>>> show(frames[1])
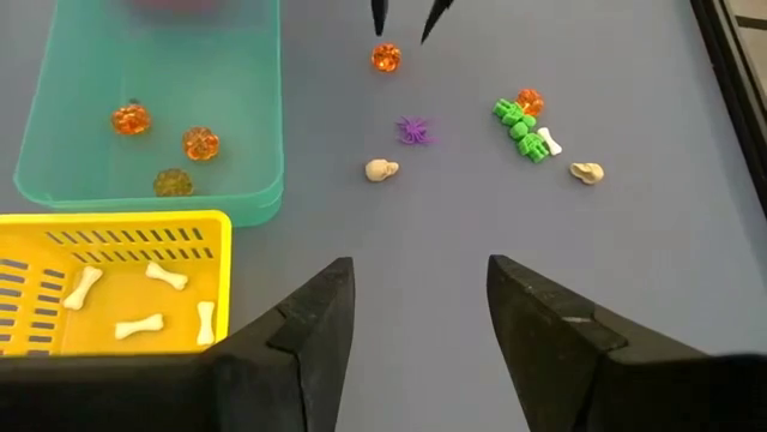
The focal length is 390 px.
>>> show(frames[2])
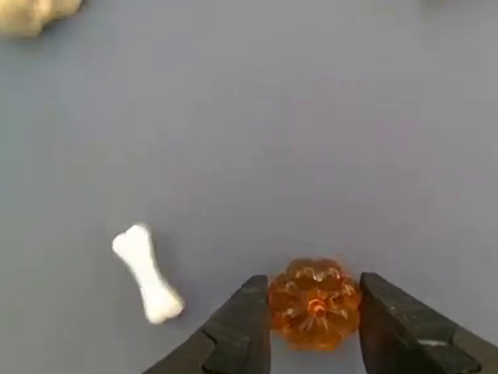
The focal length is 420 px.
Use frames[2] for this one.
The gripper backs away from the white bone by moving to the right.
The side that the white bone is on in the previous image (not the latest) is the left.
